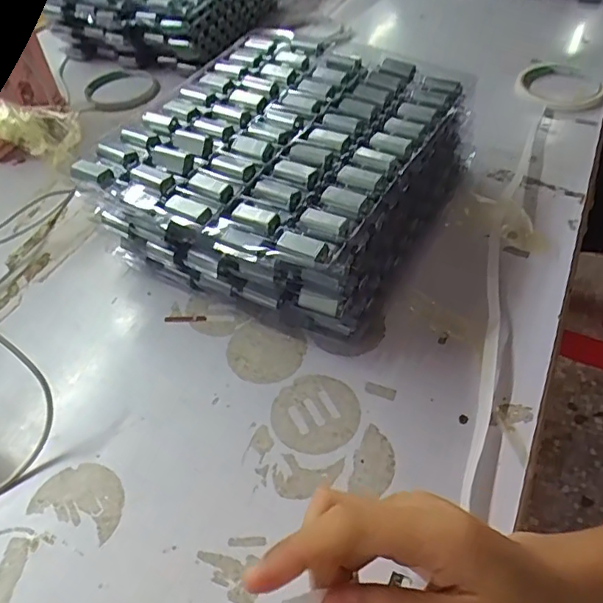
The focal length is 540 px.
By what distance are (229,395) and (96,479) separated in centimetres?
9.2

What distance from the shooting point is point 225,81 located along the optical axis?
1.445ft

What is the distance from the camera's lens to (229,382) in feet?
1.165

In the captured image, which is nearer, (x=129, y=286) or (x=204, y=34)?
(x=129, y=286)

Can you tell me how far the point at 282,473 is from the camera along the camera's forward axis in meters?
0.312

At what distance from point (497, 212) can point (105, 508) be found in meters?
0.350

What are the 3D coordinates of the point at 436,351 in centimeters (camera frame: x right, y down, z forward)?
(9.0, 3.4, 36.1)

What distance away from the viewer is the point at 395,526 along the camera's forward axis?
7.83 inches

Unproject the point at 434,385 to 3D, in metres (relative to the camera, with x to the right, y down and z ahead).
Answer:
(0.084, 0.053, 0.341)

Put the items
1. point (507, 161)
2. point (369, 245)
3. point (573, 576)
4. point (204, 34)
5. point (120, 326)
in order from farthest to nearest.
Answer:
point (204, 34), point (507, 161), point (120, 326), point (369, 245), point (573, 576)

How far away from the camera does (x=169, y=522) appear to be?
0.297 m

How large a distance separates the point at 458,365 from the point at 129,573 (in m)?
0.227

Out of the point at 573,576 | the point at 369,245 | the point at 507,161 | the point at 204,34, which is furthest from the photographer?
the point at 204,34

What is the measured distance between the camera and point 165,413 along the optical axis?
0.342 metres

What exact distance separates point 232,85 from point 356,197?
183 millimetres

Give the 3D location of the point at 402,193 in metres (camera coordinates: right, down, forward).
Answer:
(0.071, -0.075, 0.377)

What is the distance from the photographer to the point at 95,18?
2.077 feet

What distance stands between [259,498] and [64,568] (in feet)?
0.352

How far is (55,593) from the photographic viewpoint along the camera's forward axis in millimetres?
277

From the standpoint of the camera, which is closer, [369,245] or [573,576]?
[573,576]

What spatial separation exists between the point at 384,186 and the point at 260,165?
87mm

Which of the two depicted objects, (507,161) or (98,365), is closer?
(98,365)

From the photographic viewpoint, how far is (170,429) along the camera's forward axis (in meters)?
0.335
